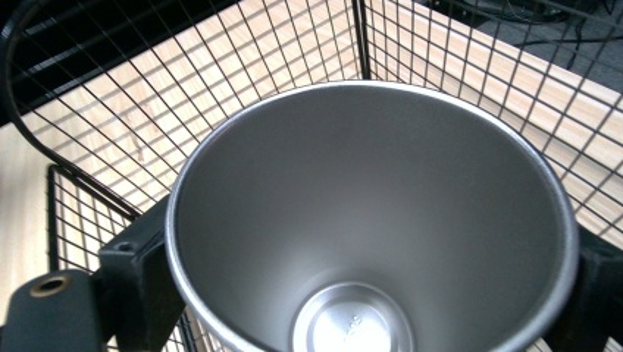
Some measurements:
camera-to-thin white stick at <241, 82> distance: not in the image
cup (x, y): <368, 242>
